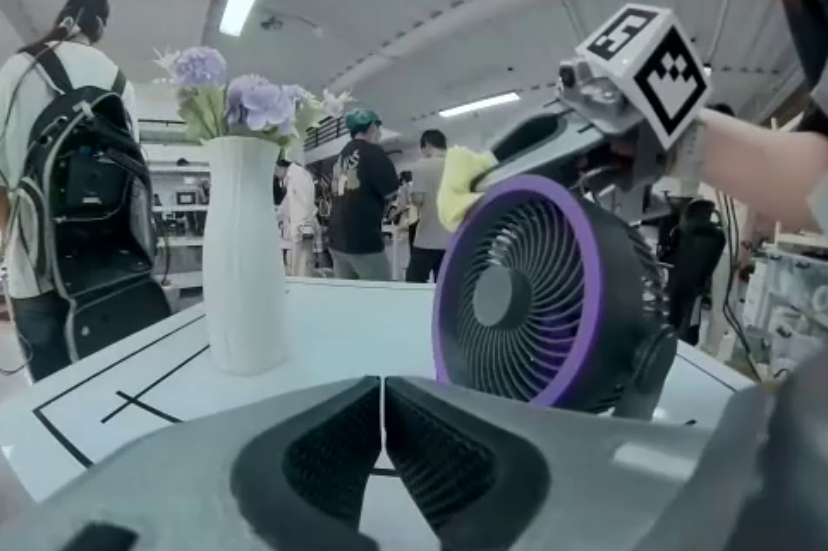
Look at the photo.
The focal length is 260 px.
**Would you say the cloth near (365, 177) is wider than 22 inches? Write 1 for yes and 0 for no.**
0

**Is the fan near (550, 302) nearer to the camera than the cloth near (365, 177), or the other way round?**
The fan is closer to the camera.

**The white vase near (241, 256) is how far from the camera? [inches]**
The camera is 9.1 inches from the white vase near (241, 256).

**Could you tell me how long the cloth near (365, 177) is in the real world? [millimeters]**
614 millimeters, roughly.

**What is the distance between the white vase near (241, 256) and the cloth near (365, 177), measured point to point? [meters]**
Roughly 1.198 meters in a straight line.

